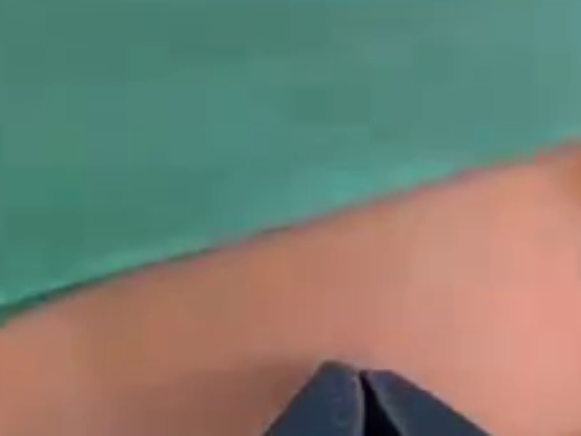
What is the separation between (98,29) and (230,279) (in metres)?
0.037

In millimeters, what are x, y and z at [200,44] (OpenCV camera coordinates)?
(-12, -22, 109)

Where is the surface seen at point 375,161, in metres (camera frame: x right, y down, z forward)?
(0.011, -0.007, 0.111)

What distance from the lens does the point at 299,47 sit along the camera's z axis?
0.109 meters

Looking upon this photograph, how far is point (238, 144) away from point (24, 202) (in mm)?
29

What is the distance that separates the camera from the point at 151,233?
0.109m

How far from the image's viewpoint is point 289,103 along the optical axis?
0.360ft

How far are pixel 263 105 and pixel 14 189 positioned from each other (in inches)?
1.35

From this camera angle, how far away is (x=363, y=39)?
110 millimetres

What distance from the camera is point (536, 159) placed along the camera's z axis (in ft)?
0.368

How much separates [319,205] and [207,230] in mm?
15

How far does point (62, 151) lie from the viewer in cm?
10.8

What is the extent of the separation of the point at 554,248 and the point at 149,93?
0.192 feet

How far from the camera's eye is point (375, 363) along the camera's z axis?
11.2 centimetres

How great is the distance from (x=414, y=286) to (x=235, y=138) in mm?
31

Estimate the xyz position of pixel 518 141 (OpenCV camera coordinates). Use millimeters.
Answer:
(31, -10, 112)

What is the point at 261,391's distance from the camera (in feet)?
0.365

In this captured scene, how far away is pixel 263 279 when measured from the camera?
0.111m
